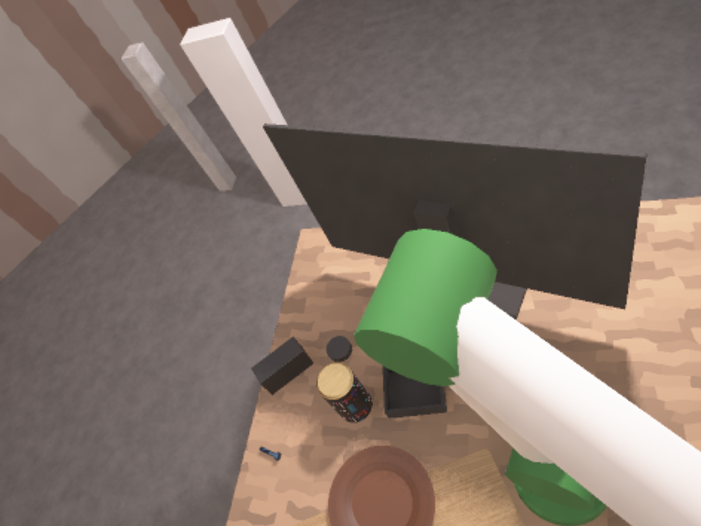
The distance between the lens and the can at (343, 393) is 89.5 cm.
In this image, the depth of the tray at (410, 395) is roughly 98.2 cm.
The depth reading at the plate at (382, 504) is 89.1 cm.
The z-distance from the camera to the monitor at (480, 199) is 80.2 cm.
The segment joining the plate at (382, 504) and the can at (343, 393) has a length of 18.9 cm.
